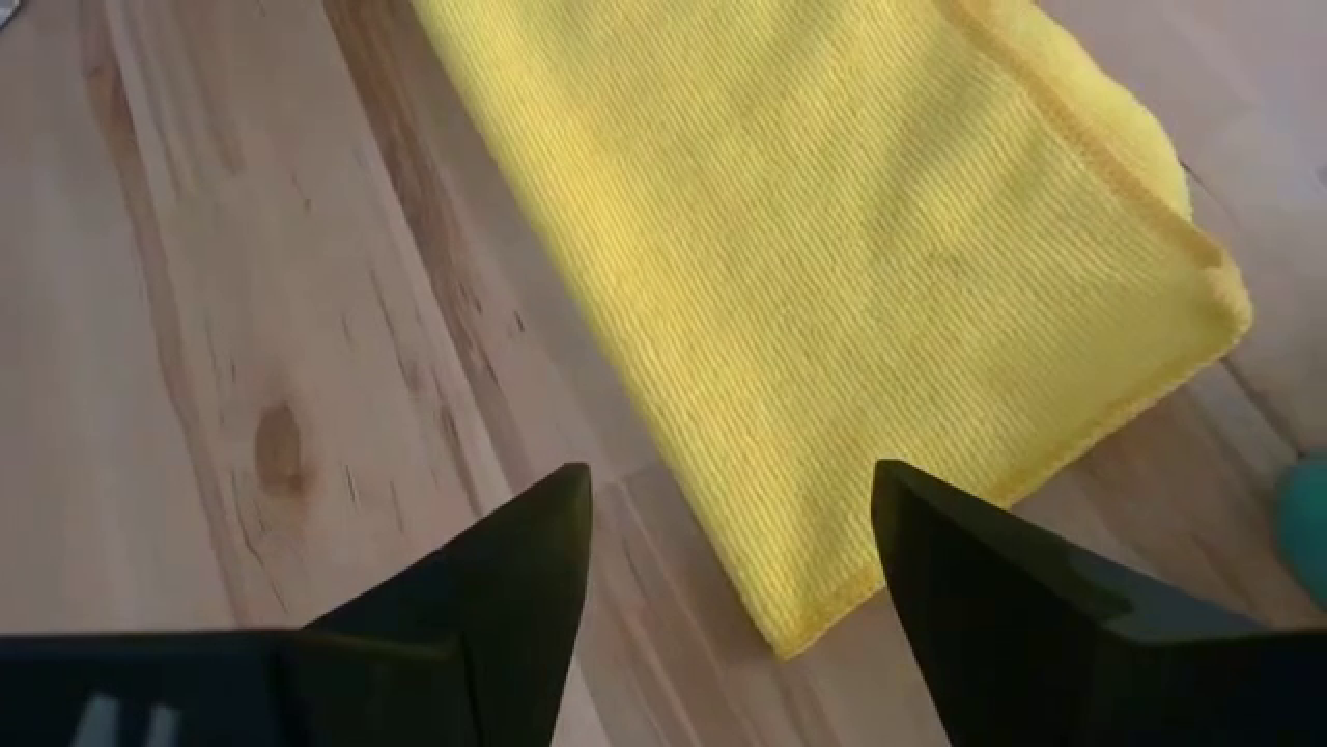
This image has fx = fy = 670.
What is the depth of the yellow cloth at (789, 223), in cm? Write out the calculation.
Physical size ≈ 14.9 cm
Opposite edges: (596, 332), (1088, 57)
Apparent size = √((1088 − 596)² + (332 − 57)²) = 564 px
Distance from the camera = focal length × physical size ÷ apparent size = 670 × 14.9 ÷ 564 = 17.7 cm
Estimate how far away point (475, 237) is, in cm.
21.2
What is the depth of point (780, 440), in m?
0.172
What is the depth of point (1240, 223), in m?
0.168
